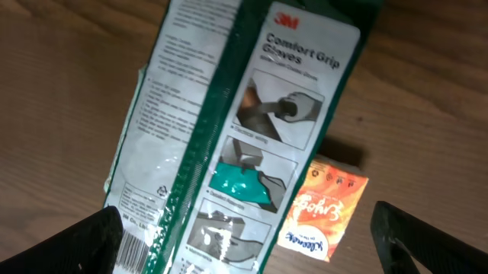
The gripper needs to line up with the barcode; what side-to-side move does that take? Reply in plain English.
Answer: Close to 8.3 cm to the left.
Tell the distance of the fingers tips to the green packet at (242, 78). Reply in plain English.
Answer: Close to 10.1 cm.
